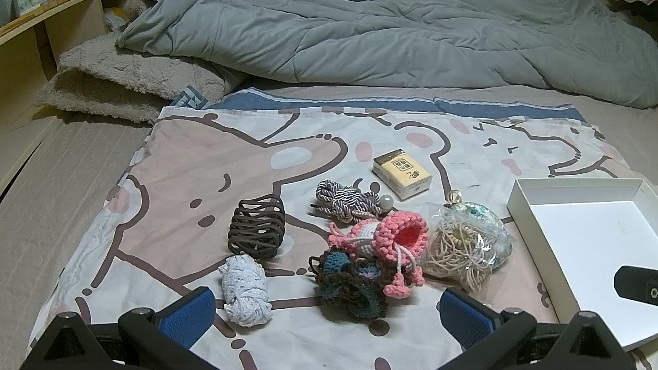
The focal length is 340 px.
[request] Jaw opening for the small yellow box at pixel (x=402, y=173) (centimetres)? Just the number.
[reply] 7.8
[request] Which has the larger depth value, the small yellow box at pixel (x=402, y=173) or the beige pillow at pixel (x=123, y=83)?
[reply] beige pillow
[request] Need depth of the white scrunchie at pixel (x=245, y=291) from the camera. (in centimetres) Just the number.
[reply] 32.1
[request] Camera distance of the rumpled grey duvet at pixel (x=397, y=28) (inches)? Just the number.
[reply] 30.5
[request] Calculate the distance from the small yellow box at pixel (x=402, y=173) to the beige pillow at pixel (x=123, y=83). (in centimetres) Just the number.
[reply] 58.8
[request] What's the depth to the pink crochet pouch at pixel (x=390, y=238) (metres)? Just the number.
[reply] 0.304
